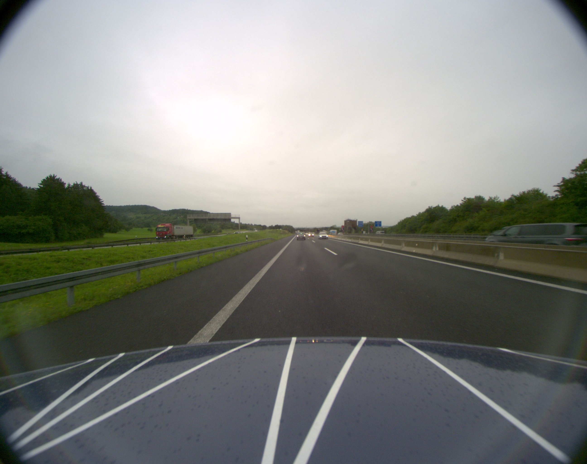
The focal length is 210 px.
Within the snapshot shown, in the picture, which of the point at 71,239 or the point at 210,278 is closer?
the point at 210,278

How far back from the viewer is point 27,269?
7391mm

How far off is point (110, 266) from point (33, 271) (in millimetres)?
2515

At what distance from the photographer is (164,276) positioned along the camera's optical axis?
7.88 m

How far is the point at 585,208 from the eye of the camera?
34987 mm

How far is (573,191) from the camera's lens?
38995 mm

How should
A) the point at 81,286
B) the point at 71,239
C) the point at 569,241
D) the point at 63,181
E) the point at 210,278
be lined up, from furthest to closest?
the point at 71,239
the point at 63,181
the point at 569,241
the point at 210,278
the point at 81,286

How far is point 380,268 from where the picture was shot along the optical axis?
905 centimetres

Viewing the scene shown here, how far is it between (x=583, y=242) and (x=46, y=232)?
7850cm

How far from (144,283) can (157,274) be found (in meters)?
1.84

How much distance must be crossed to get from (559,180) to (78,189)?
123 meters

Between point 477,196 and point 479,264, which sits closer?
point 479,264

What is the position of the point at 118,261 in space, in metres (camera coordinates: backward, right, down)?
(-10.34, -8.85, 1.35)

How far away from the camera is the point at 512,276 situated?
22.4ft

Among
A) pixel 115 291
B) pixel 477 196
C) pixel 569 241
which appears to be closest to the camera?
pixel 115 291

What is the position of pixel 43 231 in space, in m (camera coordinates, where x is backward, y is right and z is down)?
(-46.03, -56.02, -0.65)

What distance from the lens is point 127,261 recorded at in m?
10.9

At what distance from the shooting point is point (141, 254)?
12491mm

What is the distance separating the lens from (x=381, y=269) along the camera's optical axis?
879 centimetres

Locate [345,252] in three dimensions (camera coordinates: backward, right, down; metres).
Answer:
(-15.88, 3.92, 1.37)

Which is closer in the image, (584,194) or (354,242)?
(354,242)

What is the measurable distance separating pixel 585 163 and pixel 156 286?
63.5 meters

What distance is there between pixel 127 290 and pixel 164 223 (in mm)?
49280
